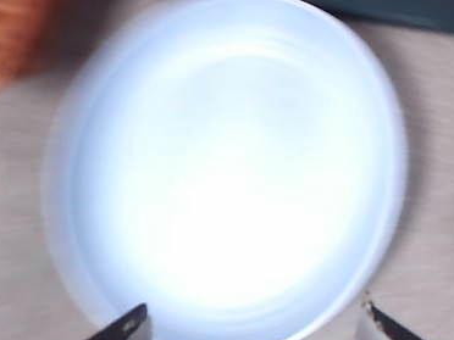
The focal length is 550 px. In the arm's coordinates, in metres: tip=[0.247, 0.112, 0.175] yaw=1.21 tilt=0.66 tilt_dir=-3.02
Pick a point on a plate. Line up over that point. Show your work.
Plate: pixel (98, 118)
Where the gripper would land: (357, 323)
Error right in the image ≈ -0.161 m
Error up in the image ≈ 0.126 m
Image right, in the arm's axes = (cos(yaw), sin(yaw)) = (cos(1.21), sin(1.21)) = (0.353, 0.936)
Image up, in the arm's axes = (-sin(yaw), cos(yaw)) = (-0.936, 0.353)
Move = error right × image right + error up × image up = -0.161 × (0.353, 0.936) + 0.126 × (-0.936, 0.353) = (-0.175, -0.106) m
New position = tip + move = (0.247, 0.112) + (-0.175, -0.106) = (0.072, 0.006) m
Length of the move = √((-0.175)² + (-0.106)²) = 0.205 m
Lined up before the move (within 0.02 m)? 0.205 ≥ 0.02, so no
